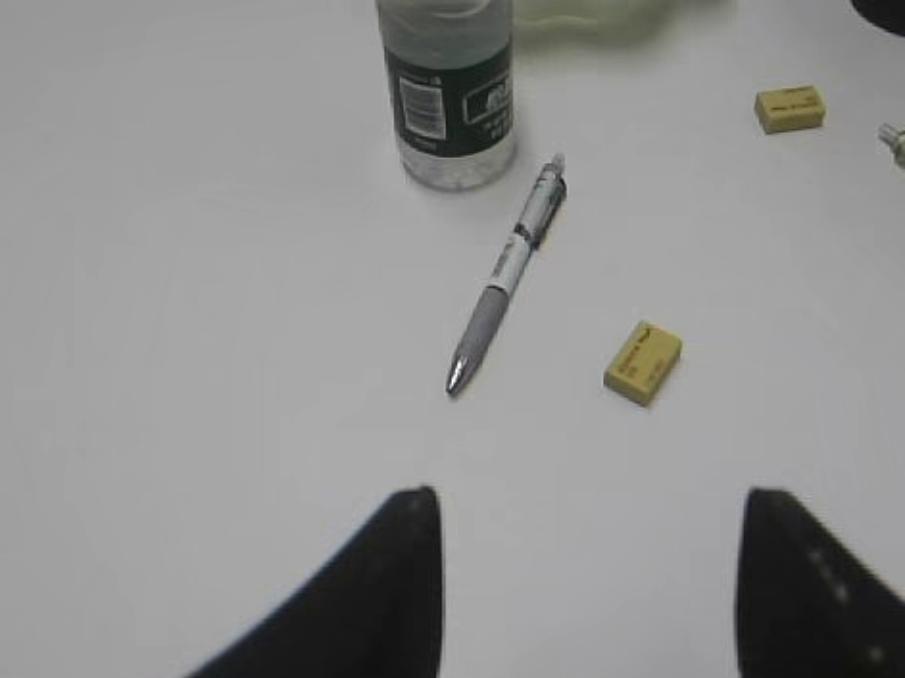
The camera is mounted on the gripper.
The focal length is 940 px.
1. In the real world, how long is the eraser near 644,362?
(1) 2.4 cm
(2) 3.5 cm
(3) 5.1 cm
2
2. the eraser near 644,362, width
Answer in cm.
2.3 cm
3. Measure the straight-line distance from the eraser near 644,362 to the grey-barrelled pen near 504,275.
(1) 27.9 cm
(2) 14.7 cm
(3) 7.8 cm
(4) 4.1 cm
3
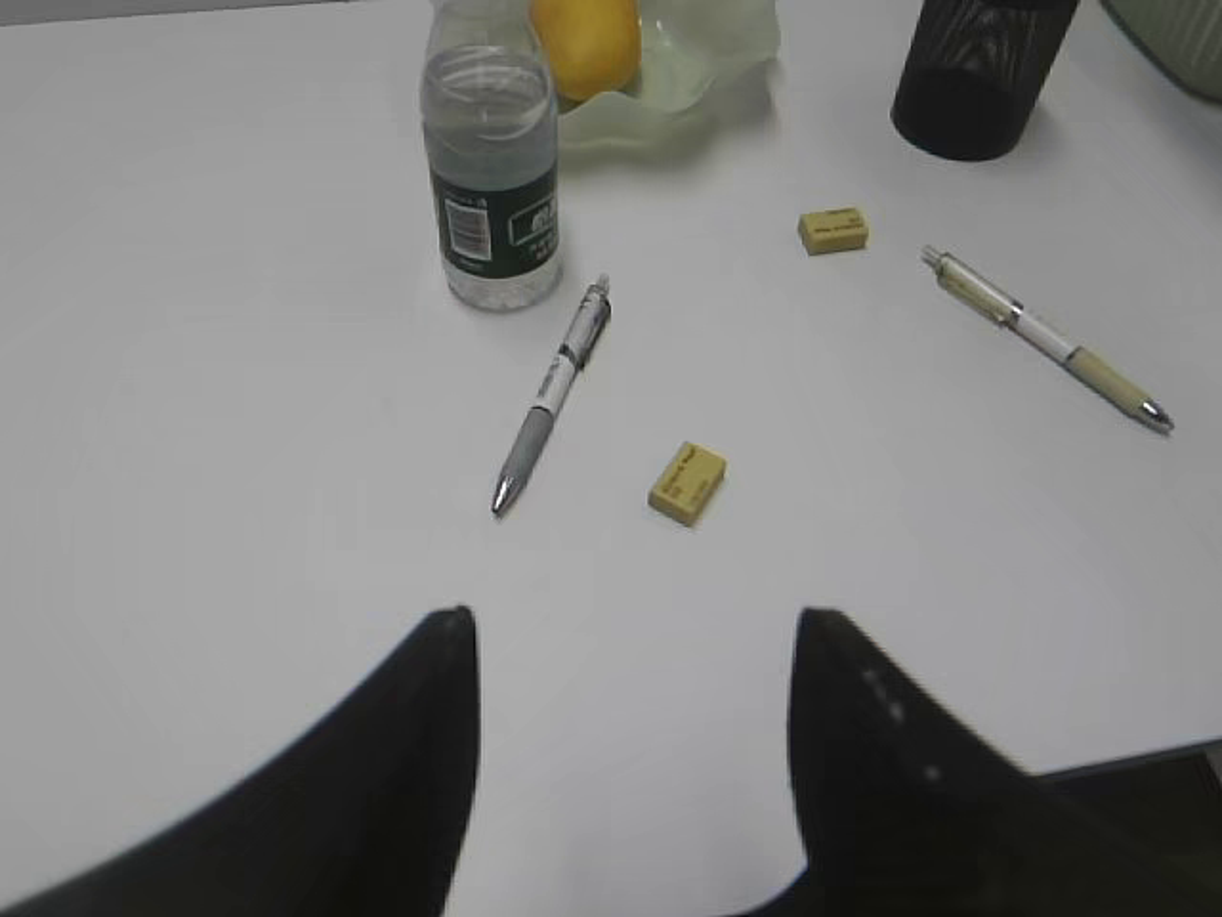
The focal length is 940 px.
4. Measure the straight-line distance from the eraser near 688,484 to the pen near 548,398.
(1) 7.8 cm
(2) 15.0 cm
1
